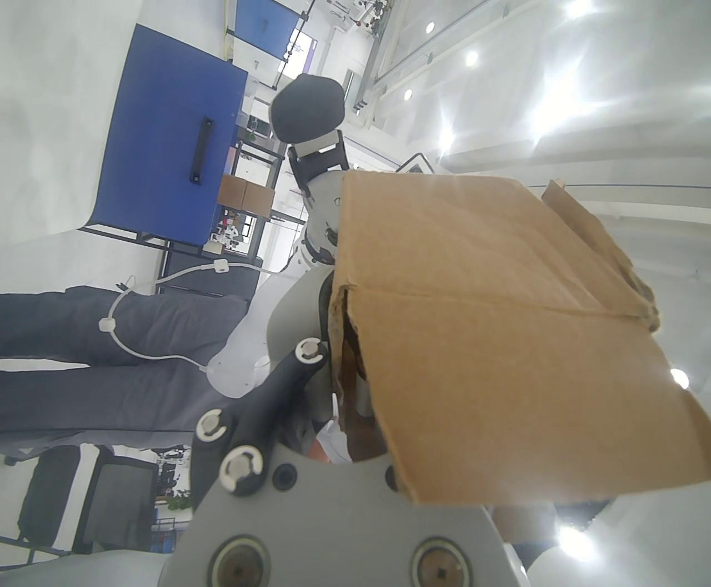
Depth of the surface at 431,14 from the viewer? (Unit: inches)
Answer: It's about 184.8 inches away.
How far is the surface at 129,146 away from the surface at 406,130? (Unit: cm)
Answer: The distance is about 698.3 centimeters.
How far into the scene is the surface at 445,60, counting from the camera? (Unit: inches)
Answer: It's about 194.0 inches away.
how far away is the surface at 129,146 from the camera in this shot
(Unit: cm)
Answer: I'd say 50.3 centimeters.
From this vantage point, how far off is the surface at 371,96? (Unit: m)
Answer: The camera is 6.186 meters from the surface at 371,96.
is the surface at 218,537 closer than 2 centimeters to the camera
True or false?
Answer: false
